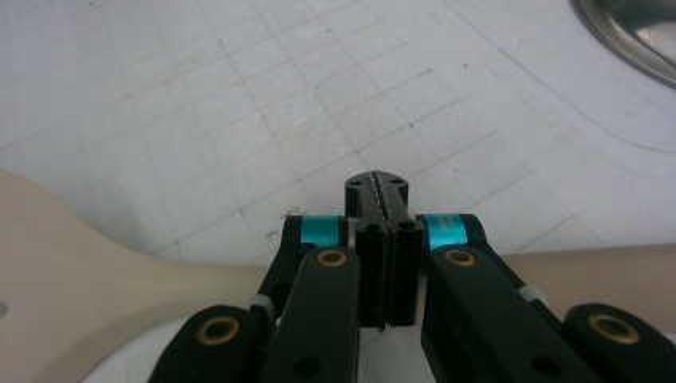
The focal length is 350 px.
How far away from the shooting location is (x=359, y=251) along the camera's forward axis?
0.240ft

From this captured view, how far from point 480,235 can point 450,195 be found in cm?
4.4

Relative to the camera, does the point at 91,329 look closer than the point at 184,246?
Yes

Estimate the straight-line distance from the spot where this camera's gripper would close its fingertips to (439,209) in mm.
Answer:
25

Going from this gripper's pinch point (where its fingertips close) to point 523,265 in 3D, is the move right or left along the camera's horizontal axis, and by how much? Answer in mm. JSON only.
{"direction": "right", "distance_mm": 39}

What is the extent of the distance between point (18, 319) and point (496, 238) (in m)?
0.141

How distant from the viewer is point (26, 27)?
18.4 centimetres

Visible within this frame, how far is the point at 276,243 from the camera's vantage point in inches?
4.51

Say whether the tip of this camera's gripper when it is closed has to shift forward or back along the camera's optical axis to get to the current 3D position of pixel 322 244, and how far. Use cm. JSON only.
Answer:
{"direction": "back", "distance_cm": 3.6}

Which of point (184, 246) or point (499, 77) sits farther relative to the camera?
point (499, 77)

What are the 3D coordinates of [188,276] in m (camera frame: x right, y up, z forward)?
(-0.041, -0.024, 0.096)

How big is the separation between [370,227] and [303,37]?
0.396ft

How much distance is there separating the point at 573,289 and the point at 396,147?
0.229ft

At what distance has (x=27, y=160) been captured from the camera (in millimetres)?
140

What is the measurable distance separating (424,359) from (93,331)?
3.56 inches

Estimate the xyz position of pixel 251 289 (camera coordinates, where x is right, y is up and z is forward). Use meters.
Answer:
(-0.024, -0.027, 0.094)

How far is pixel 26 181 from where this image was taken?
0.112 m

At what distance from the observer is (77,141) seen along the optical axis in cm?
14.3

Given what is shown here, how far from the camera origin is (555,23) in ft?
0.506

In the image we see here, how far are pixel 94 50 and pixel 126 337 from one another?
149mm

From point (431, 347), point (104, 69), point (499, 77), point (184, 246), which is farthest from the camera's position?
point (104, 69)

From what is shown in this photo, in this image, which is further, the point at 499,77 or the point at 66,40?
the point at 66,40

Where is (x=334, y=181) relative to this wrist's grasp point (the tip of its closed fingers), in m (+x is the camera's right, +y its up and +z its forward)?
(-0.010, 0.010, 0.012)

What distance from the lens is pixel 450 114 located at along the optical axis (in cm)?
13.4

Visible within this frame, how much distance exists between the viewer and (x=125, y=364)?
92 mm

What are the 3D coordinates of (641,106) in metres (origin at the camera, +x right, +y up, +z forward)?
(0.114, 0.032, 0.129)

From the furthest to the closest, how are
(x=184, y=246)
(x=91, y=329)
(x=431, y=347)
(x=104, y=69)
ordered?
(x=104, y=69), (x=184, y=246), (x=91, y=329), (x=431, y=347)
